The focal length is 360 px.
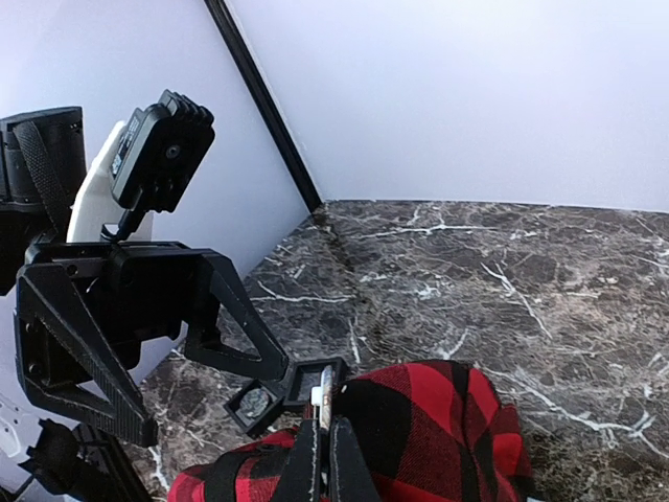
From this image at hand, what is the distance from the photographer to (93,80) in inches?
20.25

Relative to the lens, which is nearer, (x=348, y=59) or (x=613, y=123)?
(x=613, y=123)

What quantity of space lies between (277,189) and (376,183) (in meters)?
0.24

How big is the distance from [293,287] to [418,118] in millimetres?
382

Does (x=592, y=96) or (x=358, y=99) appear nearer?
(x=592, y=96)

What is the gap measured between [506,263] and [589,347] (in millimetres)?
186

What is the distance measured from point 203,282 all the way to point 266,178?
66.2 cm

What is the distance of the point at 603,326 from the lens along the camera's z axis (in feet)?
1.04

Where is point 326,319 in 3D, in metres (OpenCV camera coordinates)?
(0.003, 0.103, 0.535)

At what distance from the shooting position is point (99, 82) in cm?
52.4

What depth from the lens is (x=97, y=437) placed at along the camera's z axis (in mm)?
472

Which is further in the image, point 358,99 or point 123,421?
point 358,99

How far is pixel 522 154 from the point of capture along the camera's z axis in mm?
514

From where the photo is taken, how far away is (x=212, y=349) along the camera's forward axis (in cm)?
19.8

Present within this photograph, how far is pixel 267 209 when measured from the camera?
836 mm

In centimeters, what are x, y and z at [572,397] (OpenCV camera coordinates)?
(24.8, 14.7, 27.8)

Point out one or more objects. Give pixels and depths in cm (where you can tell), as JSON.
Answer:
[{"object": "cloth", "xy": [439, 429]}, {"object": "brooch", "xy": [326, 395], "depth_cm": 9.8}]

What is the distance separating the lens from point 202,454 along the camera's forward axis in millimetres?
404
